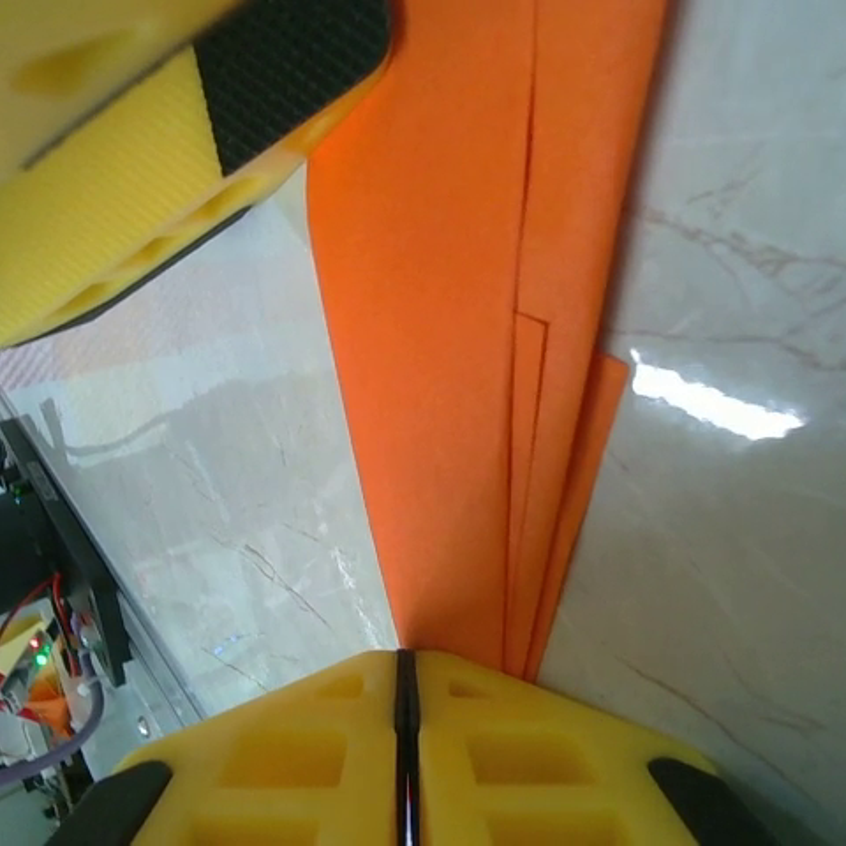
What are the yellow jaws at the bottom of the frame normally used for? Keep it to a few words gripping and holding objects
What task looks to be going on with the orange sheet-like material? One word folding
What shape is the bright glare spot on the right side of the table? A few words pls long, narrow streak
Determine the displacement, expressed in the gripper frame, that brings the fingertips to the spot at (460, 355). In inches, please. right by 0.2; up by 1.9; back by 0.1
